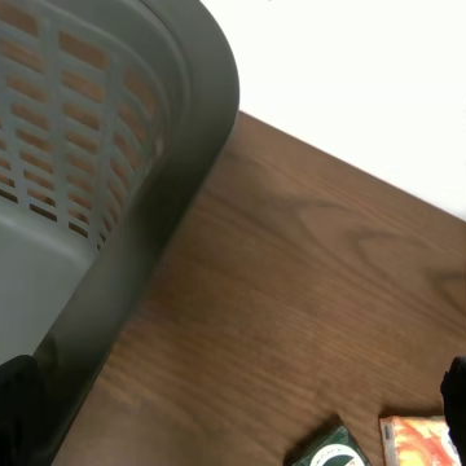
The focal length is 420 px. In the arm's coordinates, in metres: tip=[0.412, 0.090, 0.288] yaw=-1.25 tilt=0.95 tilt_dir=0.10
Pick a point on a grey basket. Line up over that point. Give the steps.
Grey basket: at (29, 117)
Spot straight below the gripper: (131, 425)
Error right in the image ~ -0.094 m
Error up in the image ~ 0.167 m
Image right, in the arm's axes = (cos(yaw), sin(yaw)) = (cos(-1.25), sin(-1.25)) = (0.315, -0.949)
Image up, in the arm's axes = (-sin(yaw), cos(yaw)) = (0.949, 0.315)
Move = error right * image right + error up * image up = -0.094 * (0.315, -0.949) + 0.167 * (0.949, 0.315) = (0.129, 0.142) m
Goal = tip + move = (0.412, 0.090) + (0.129, 0.142) = (0.541, 0.232) m
Distance to move = sqrt(0.129**2 + 0.142**2) = 0.192 m
Already lined up (within 0.02 m)? 0.192 >= 0.02, so no
